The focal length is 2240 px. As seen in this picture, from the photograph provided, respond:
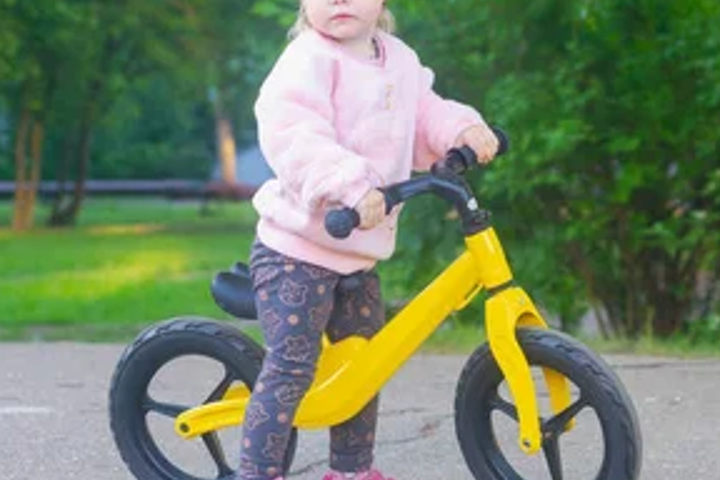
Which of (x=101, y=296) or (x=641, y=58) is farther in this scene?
(x=101, y=296)

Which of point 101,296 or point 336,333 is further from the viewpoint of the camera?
point 101,296

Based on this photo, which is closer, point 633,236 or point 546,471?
point 546,471

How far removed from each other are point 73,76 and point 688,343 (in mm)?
28889

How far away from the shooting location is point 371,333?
6269 millimetres

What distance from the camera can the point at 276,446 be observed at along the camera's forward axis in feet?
19.9

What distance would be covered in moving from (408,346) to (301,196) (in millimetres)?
557

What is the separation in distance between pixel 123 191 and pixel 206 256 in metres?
39.5

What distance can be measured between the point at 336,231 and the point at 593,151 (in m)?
8.20

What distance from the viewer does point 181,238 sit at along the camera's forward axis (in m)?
35.4

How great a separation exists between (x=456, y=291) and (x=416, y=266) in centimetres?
747

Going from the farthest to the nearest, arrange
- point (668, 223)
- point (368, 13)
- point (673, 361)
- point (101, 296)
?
point (101, 296) > point (668, 223) > point (673, 361) > point (368, 13)

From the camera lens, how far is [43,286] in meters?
21.0

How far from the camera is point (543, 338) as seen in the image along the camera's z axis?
5.95m

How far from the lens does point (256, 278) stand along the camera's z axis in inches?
243

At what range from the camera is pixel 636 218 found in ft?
45.5

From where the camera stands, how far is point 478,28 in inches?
549

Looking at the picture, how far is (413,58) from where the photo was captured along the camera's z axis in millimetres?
6296

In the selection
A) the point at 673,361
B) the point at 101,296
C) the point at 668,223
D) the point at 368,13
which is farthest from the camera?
the point at 101,296

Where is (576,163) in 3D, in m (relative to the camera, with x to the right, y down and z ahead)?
(1.32, -0.47, 13.67)

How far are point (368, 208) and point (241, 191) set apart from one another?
5365cm

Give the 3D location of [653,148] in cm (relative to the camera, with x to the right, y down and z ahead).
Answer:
(182, -57, 1385)

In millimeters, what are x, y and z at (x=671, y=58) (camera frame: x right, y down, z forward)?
(1912, -1115, 13710)
